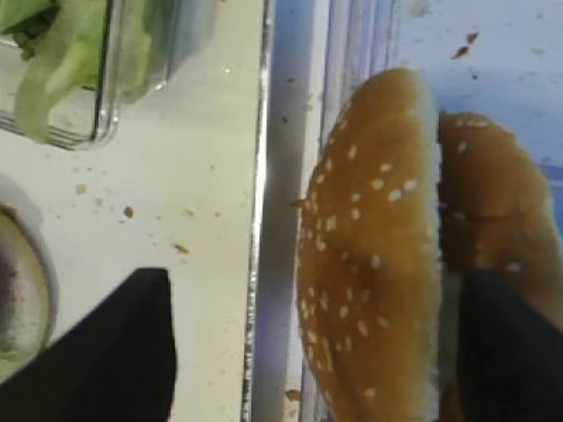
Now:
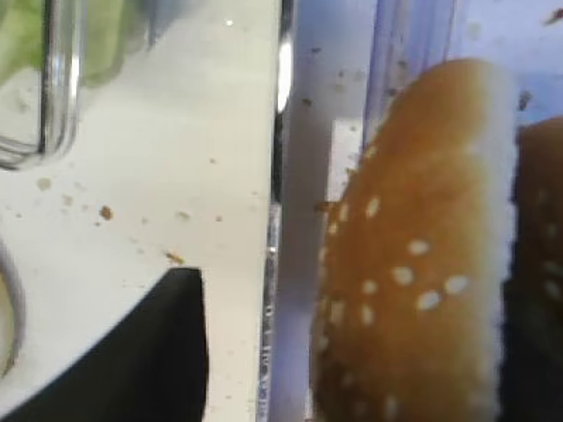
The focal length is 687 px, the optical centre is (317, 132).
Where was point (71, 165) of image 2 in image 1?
[103, 173]
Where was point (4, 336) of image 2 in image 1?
[41, 318]
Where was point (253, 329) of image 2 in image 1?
[242, 308]
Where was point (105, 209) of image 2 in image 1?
[128, 209]
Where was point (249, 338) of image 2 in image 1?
[239, 316]
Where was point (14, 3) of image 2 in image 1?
[77, 39]
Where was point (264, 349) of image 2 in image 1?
[251, 323]
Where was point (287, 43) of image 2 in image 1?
[266, 68]
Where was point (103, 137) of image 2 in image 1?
[129, 150]
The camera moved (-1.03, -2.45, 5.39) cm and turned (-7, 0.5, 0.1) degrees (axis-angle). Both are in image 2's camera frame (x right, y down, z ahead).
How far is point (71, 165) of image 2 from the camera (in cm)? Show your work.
Match in image 1: (103, 173)
Lens distortion: small
With the camera's turn undone = (103, 173) rotated by (7, -0.5, -0.1) degrees = (96, 89)
Shift in y = 89 - 165 = -76 px
Pixels from centre = 89 - 132 = -43 px
Depth = (focal length × move down - pixels from centre × move ahead) / shift = (687 × (-2.45) - (-43) × 5.39) / (-76) = (-1683.15 - (-231.77)) / (-76) = -1451.38 / (-76) = 19.1 cm
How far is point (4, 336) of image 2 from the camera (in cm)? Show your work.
Match in image 1: (41, 318)
Lens distortion: small
With the camera's turn undone = (41, 318) rotated by (7, -0.5, -0.1) degrees = (41, 231)
Shift in y = 231 - 336 = -105 px
Pixels from centre = 231 - 132 = 99 px
Depth = (focal length × move down - pixels from centre × move ahead) / shift = (687 × (-2.45) - 99 × 5.39) / (-105) = (-1683.15 - 533.61) / (-105) = -2216.76 / (-105) = 21.1 cm
